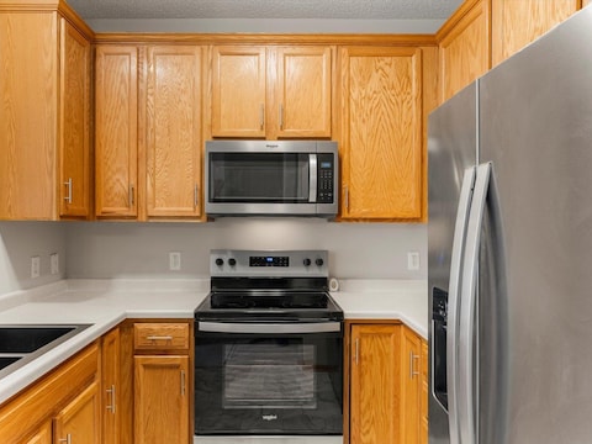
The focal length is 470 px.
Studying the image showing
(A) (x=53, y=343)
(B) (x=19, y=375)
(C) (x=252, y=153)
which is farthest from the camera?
(C) (x=252, y=153)

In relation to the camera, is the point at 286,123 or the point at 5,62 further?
the point at 286,123

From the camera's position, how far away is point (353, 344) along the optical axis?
226 cm

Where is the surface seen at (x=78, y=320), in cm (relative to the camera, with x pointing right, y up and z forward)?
(-93, -42, 198)

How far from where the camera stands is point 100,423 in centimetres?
192

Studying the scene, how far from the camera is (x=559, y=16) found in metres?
1.45

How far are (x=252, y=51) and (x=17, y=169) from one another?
1338 millimetres

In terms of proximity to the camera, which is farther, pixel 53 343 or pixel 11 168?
pixel 11 168

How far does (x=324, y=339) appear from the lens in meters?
2.23

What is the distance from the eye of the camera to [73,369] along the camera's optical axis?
5.27ft

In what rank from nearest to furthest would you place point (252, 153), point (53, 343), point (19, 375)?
point (19, 375), point (53, 343), point (252, 153)

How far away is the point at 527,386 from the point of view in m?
0.79

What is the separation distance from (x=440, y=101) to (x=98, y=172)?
1.90 meters

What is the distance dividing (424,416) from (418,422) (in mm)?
98

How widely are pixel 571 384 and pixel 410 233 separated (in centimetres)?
230

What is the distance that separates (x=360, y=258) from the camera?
9.66 feet

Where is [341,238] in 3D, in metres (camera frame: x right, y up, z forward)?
(0.28, -0.10, 2.93)

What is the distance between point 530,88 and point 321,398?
5.93ft

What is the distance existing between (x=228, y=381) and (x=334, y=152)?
4.19 ft

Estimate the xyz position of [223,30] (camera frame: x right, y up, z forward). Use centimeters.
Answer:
(-45, 118, 288)

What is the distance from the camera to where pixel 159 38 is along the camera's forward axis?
2555 millimetres

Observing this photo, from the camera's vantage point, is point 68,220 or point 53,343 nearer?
point 53,343

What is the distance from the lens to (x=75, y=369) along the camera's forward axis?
163 centimetres
